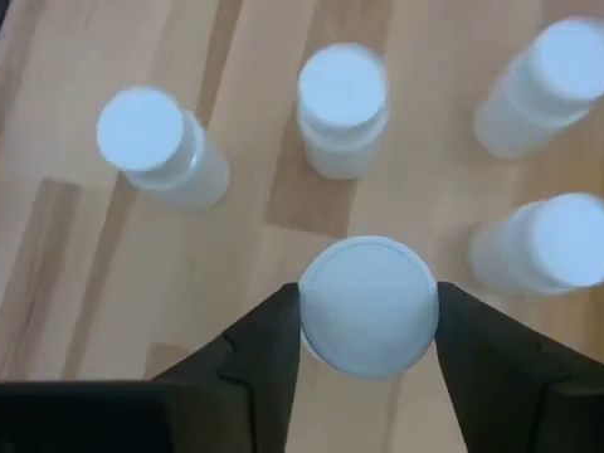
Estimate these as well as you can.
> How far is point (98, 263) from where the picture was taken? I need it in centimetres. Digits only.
23.1
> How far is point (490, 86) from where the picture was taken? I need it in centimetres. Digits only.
22.9
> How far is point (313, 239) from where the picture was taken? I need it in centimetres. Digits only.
22.3
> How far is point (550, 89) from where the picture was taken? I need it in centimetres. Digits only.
15.6
